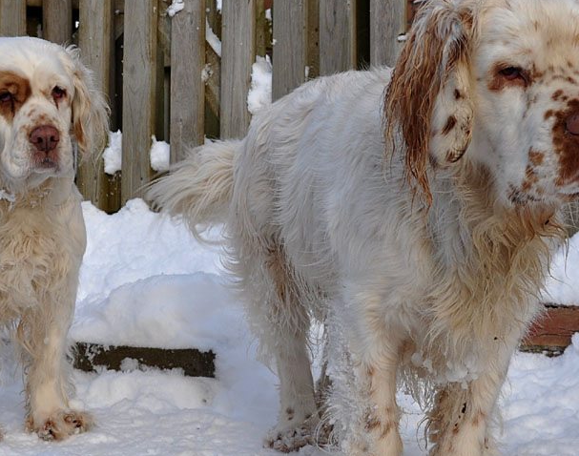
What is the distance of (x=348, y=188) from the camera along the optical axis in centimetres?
289

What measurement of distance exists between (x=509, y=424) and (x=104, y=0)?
11.4 feet

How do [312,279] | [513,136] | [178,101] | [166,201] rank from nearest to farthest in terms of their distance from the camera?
[513,136] < [312,279] < [166,201] < [178,101]

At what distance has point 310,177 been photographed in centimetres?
317

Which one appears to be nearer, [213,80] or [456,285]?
[456,285]

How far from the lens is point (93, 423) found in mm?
3674

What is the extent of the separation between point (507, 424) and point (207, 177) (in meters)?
1.55

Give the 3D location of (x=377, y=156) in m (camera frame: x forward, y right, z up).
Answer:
(2.83, 0.26, 0.21)

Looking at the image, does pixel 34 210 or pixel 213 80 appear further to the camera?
pixel 213 80

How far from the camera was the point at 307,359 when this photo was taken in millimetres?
3668

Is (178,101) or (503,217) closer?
(503,217)

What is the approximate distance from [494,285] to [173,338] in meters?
1.83

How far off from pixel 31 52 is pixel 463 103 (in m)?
1.77

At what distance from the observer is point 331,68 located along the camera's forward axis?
16.2 ft

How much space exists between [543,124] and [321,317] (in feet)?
4.47

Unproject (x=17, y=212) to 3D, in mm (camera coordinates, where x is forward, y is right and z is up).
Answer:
(3607, -1018, 59)

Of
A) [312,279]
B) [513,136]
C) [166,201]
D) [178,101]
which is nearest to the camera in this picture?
[513,136]

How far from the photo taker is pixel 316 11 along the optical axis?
16.8 ft

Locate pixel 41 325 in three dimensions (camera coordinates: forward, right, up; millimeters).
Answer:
(3772, -968, -382)

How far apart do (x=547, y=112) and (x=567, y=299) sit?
188 cm

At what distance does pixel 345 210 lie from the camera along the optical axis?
2876mm

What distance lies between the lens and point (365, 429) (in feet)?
9.11

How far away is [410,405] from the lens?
4076 mm
